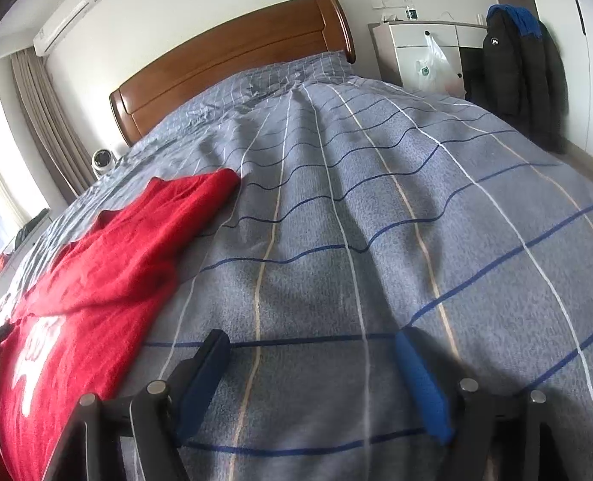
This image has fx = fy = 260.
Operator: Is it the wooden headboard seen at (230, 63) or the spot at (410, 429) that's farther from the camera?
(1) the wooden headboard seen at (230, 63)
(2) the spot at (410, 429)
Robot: 1
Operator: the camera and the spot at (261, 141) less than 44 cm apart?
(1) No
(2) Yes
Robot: 2
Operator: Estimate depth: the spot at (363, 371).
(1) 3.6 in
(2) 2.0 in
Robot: 1
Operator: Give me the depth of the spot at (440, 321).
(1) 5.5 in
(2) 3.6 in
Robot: 2
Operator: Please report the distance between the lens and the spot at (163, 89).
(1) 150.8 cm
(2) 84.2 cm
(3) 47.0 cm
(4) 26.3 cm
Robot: 1
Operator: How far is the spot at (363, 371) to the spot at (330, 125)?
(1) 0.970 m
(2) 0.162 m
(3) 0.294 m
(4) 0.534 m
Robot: 3
